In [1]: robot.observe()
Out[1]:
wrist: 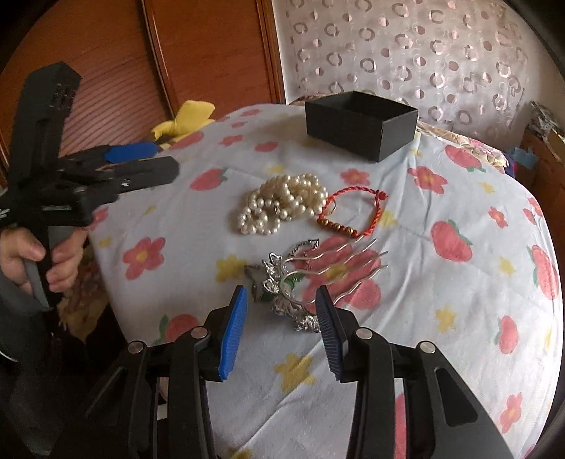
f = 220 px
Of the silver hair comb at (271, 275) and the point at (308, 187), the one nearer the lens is the silver hair comb at (271, 275).
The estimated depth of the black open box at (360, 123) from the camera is 219 mm.
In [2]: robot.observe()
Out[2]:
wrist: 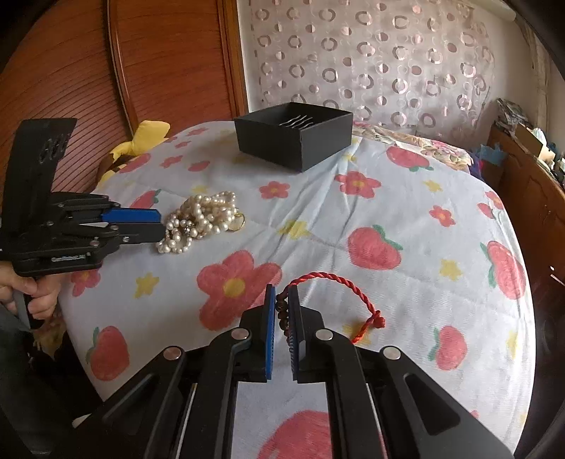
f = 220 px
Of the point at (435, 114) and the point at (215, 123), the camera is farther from the point at (435, 114).
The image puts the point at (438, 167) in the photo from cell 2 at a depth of 271 mm.
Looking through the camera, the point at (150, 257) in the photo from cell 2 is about 180 mm away.
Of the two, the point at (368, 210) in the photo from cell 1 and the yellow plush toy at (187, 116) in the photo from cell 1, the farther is the yellow plush toy at (187, 116) in the photo from cell 1.
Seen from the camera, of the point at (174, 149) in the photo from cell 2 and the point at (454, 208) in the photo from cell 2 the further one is the point at (174, 149) in the photo from cell 2.
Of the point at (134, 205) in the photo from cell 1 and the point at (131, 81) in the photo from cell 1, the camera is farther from the point at (131, 81) in the photo from cell 1.
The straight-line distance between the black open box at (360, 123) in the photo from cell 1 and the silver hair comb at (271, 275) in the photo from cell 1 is 202 mm.
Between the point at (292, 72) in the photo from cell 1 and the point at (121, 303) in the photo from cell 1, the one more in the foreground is the point at (121, 303) in the photo from cell 1.
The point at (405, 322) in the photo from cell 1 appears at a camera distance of 120 mm.
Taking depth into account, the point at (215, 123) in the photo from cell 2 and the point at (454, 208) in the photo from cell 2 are 513 mm apart.
